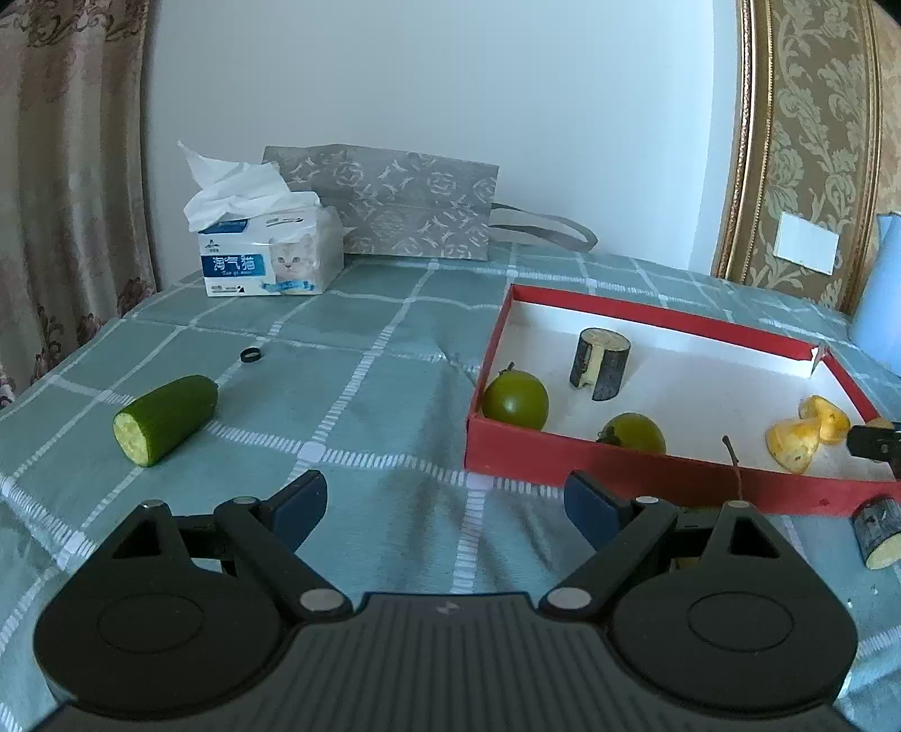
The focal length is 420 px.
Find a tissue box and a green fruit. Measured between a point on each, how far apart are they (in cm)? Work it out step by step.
Tissue box: at (289, 253), depth ~ 36.3 cm
Green fruit: at (514, 397), depth ~ 20.9 cm
Gap across the image ~ 22.0 cm
Depth gap = 36.3 - 20.9 = 15.4 cm
Total distance = sqrt(gap across the image**2 + depth gap**2) = sqrt(22.0**2 + 15.4**2) = 26.9 cm
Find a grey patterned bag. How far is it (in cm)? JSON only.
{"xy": [408, 204], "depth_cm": 46.6}
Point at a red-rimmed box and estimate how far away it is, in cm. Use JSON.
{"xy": [761, 357], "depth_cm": 30.7}
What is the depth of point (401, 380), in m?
0.27
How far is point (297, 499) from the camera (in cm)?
10.9
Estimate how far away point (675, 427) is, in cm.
23.9
